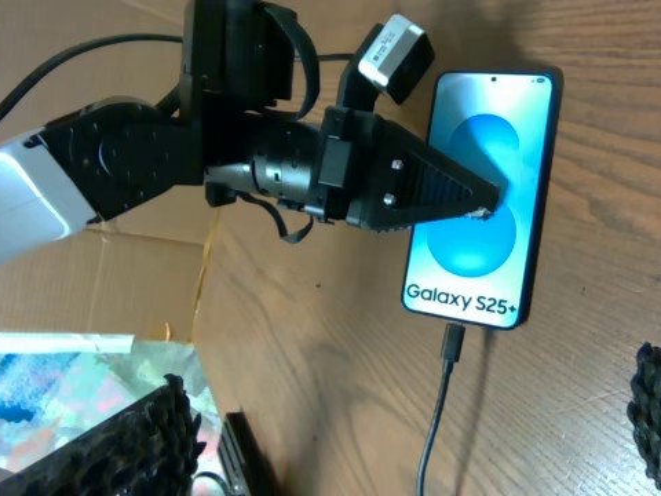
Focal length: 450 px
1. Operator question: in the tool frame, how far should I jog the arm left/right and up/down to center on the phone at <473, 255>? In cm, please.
4.7 cm to the right and 5.2 cm down
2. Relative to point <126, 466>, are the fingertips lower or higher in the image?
higher
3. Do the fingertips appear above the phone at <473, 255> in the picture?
no
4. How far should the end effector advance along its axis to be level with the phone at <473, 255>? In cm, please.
18.3 cm
